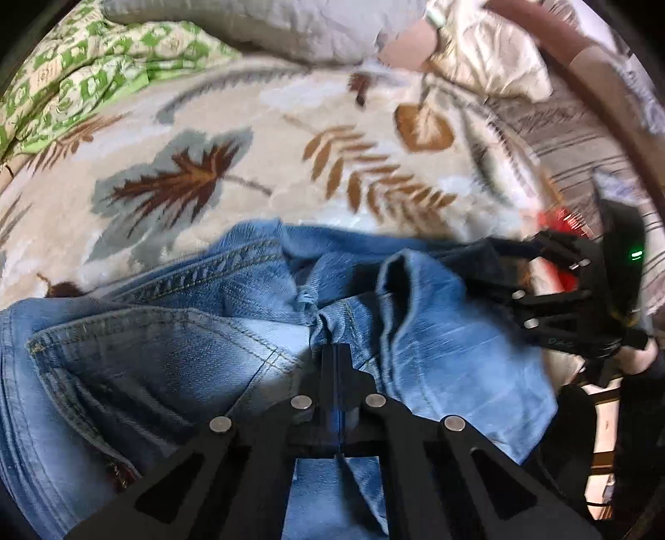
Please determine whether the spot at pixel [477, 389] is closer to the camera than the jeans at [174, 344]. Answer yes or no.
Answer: no
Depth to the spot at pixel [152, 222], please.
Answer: 13.9 centimetres
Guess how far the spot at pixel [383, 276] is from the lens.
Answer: 13.9 centimetres
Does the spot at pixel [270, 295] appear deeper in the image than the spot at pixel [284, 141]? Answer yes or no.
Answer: no
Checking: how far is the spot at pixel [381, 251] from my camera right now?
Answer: 17.0 centimetres
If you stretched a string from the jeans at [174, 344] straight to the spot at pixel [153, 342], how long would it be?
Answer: 1.0 centimetres
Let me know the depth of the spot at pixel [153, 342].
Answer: 8.5 centimetres
